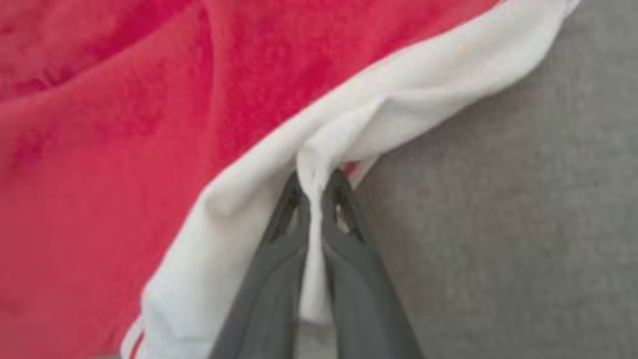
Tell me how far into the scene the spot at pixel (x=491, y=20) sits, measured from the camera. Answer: about 12.2 centimeters
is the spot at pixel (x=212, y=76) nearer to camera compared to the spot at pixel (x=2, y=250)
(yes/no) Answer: yes
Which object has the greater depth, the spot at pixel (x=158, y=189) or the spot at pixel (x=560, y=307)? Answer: the spot at pixel (x=158, y=189)
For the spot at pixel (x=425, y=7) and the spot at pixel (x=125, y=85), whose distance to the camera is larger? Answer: the spot at pixel (x=125, y=85)
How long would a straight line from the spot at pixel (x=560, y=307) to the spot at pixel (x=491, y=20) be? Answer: about 8.5 centimeters
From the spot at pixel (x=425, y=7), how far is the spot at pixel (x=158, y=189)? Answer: about 12.5 centimeters
